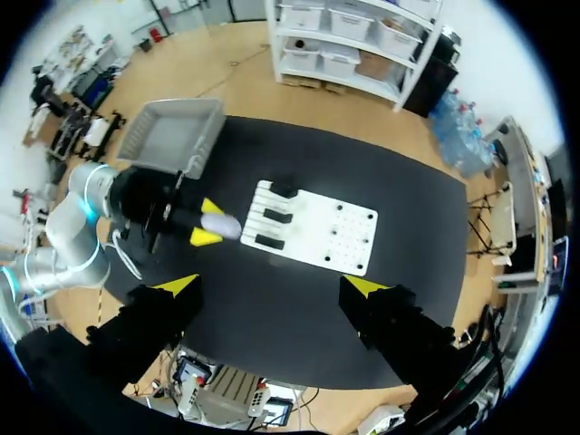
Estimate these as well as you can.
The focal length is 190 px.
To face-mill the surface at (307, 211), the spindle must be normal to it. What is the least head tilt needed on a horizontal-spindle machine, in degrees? 90
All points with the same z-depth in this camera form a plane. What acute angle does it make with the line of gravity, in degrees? 78
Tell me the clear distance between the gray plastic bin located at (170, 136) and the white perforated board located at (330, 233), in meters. 0.148
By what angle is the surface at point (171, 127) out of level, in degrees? 2
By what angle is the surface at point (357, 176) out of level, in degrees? 0
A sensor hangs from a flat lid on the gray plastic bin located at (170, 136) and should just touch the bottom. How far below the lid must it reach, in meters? 0.080
